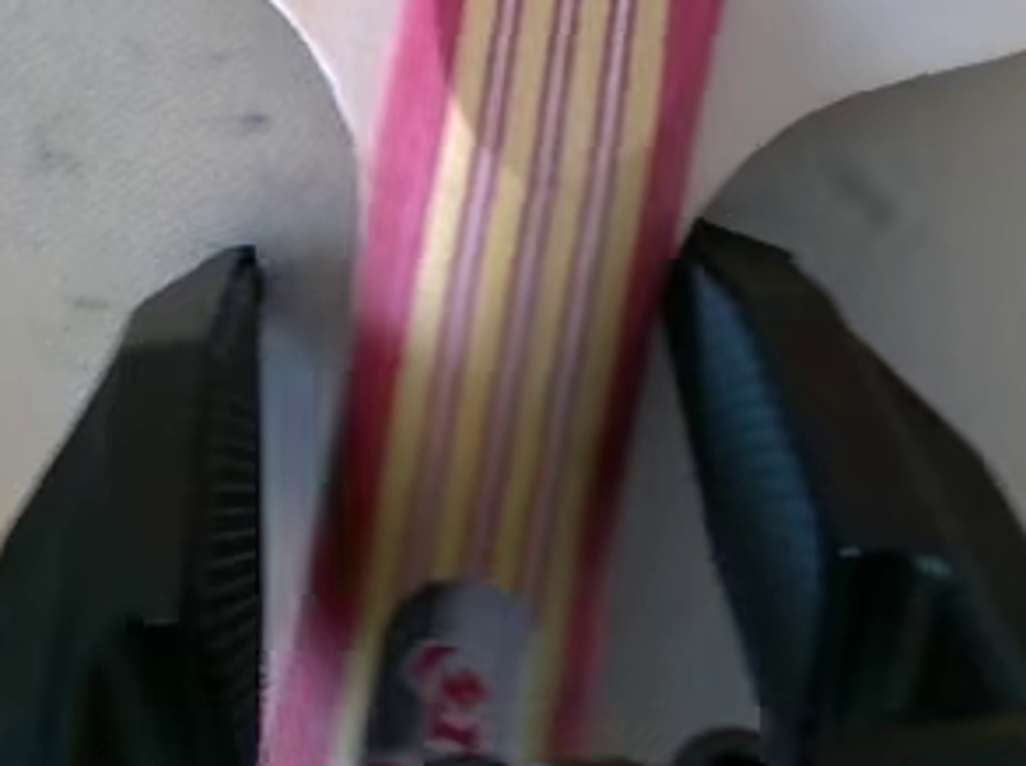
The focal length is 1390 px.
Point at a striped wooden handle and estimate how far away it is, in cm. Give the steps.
Pixel: (523, 211)
Edge pixels: (355, 334), (637, 389)
Size in pixels = √((637 − 355)² + (389 − 334)²) = 287 px
Actual size ≈ 2.5 cm
Distance = focal length × actual size / size in pixels = 1390 × 2.5 / 287 = 12.1 cm
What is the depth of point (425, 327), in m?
0.117
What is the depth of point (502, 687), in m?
0.120
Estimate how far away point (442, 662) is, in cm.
11.9
